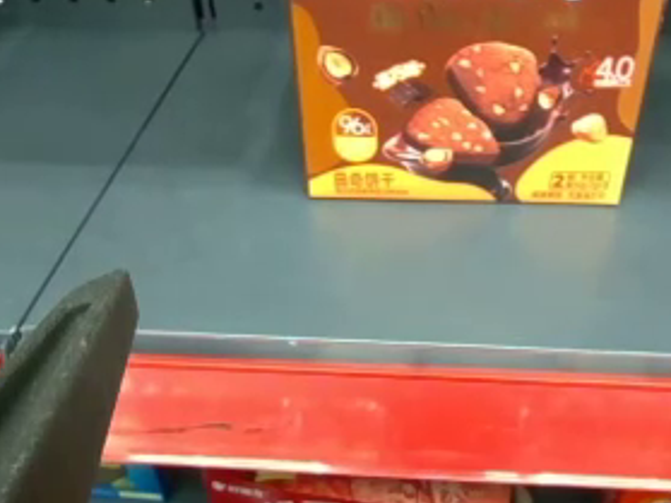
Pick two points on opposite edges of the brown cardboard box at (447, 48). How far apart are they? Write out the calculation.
Real size ≈ 13.7 cm
Endpoints: (292, 48), (655, 48)
Apparent size = 655 - 292 = 363 px
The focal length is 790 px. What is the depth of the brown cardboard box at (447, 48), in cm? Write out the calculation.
Depth = focal length · real size / apparent size = 790 · 13.7 / 363 = 29.8 cm
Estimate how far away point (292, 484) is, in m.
0.616
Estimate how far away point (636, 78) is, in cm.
30.2
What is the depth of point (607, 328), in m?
0.284
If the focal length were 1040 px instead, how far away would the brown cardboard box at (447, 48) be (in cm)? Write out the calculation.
Depth = focal length · real size / apparent size = 1040 · 13.7 / 363 = 39.3 cm
